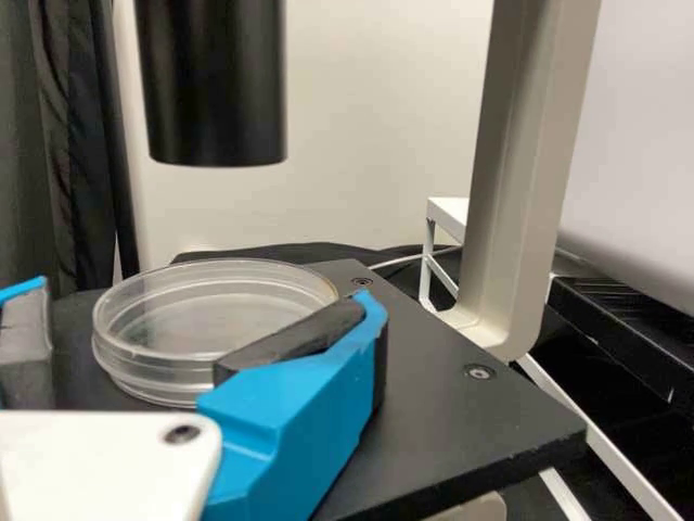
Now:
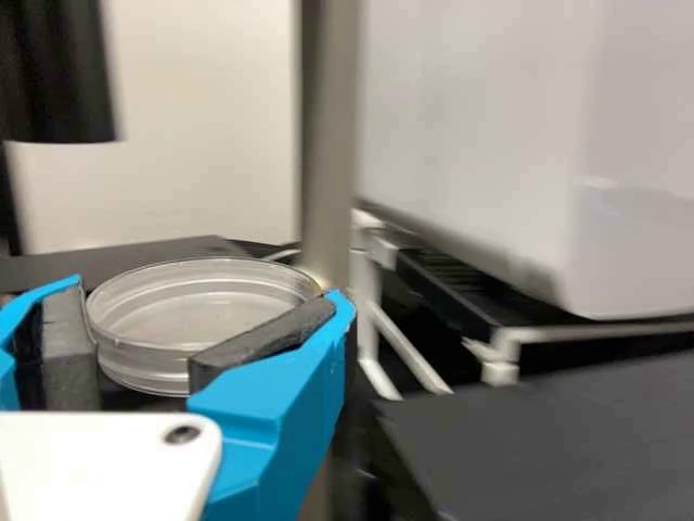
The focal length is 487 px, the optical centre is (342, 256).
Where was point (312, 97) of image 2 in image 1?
[513, 104]
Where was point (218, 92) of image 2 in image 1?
[333, 96]
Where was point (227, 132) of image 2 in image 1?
[340, 137]
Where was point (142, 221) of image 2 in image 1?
[253, 227]
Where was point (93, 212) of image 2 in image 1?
[208, 216]
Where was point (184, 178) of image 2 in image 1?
[295, 184]
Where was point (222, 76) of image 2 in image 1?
[339, 79]
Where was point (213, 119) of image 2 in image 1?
[326, 124]
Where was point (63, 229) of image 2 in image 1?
[179, 232]
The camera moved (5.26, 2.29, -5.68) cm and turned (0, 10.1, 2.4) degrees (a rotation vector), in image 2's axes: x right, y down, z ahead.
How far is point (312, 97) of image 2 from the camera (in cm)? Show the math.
In image 1: (513, 104)
Lens distortion: small
Without the rotation = (513, 104) rotated by (0, -10.1, -2.4) degrees = (415, 106)
Disparity in x = 415 − 312 = 103 px
Pixels from centre = 415 − 342 = 73 px
Depth = (focal length × move right − pixels from centre × move ahead) / disparity = (487 × 5.26 − 73 × (-5.68)) / 103 = (2561.62 − (-414.64)) / 103 = 2976.26 / 103 = 28.9 cm
